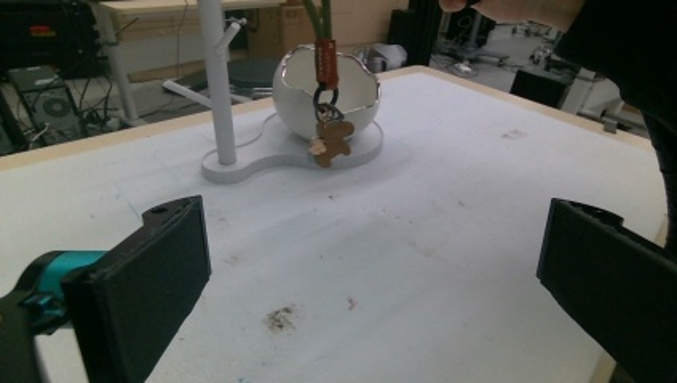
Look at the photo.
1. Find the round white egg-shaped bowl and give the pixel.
291,96
